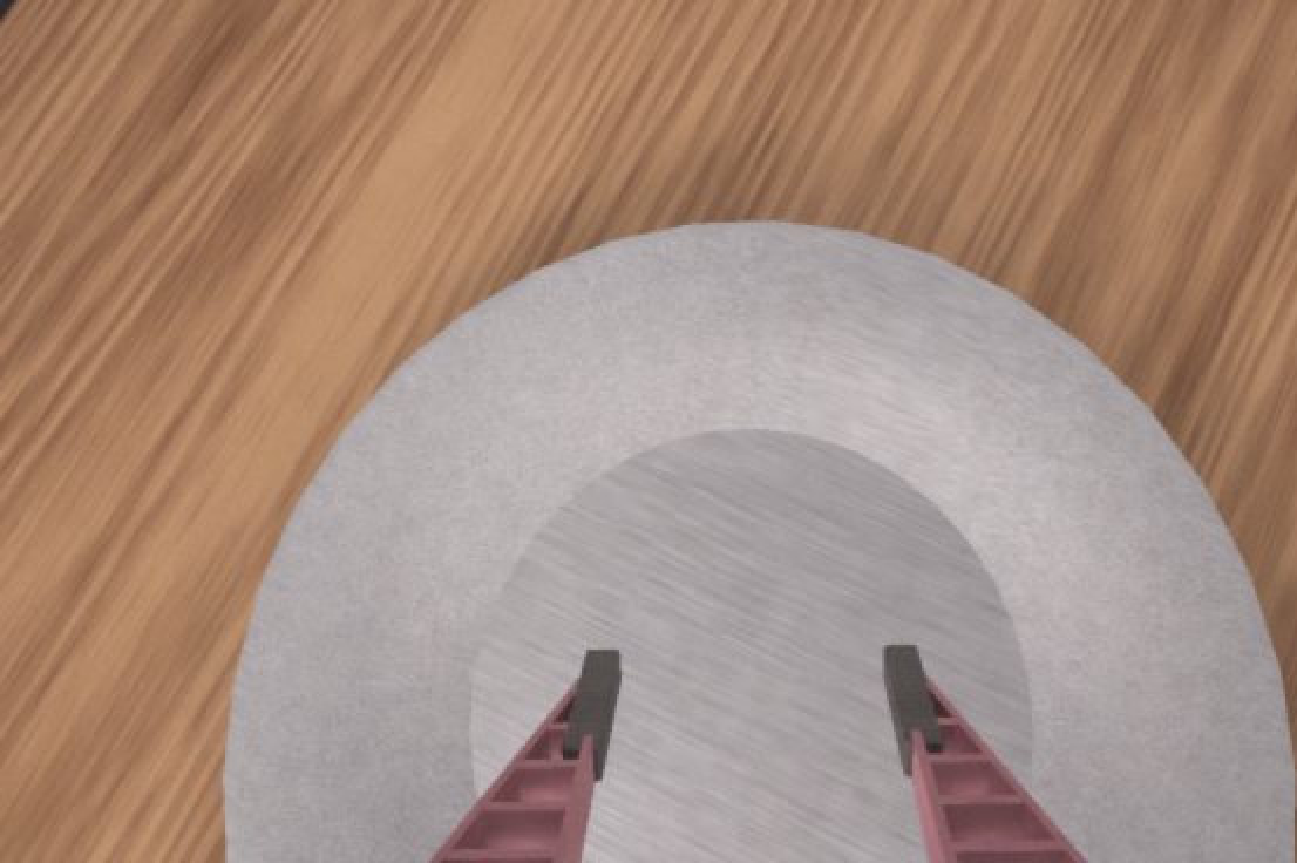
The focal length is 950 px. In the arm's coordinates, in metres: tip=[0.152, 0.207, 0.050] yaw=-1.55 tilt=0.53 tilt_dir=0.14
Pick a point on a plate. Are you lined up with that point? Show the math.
Plate: at (756, 573)
Going straight down, the gripper lands at: (772, 624)
Error right in the picture ~ -0.004 m
Error up in the picture ~ 0.013 m
Picture right, in the arm's axes = (cos(yaw), sin(yaw)) = (cos(-1.55), sin(-1.55)) = (0.021, -1.000)
Picture up, in the arm's axes = (-sin(yaw), cos(yaw)) = (1.000, 0.021)
Move = error right * picture right + error up * picture up = -0.004 * (0.021, -1.000) + 0.013 * (1.000, 0.021) = (0.013, 0.004) m
Goal = tip + move = (0.152, 0.207) + (0.013, 0.004) = (0.165, 0.211) m
Distance to move = sqrt(0.013**2 + 0.004**2) = 0.014 m
Lined up (within 0.02 m)? 0.014 < 0.02, so yes
